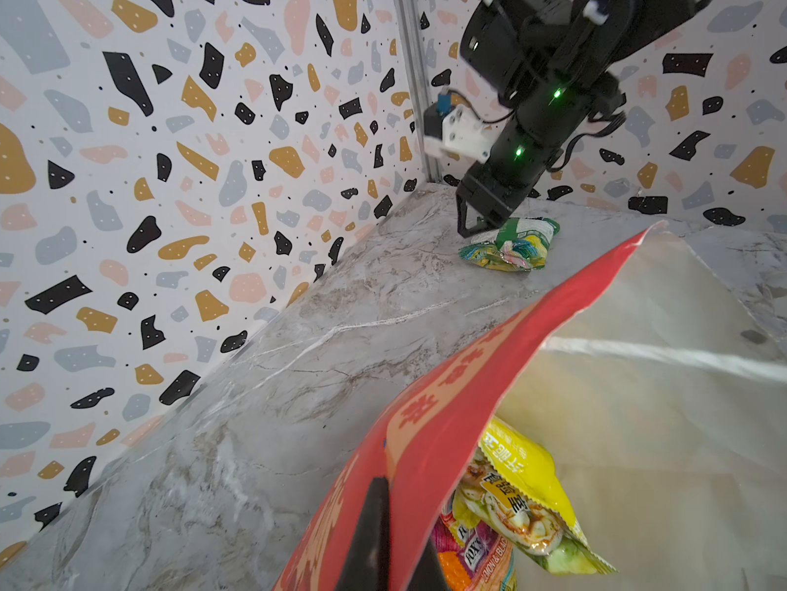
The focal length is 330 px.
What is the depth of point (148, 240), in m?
0.43
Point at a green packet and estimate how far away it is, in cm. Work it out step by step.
Position in the image: (512, 247)
Endpoints: (470, 244), (550, 244)
Span in the image = 550 − 470 = 80 px
True span ≈ 11.7 cm
Depth = focal length × true span ÷ span in the image = 330 × 11.7 ÷ 80 = 48.3 cm
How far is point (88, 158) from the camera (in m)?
0.37
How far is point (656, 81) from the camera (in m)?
0.46
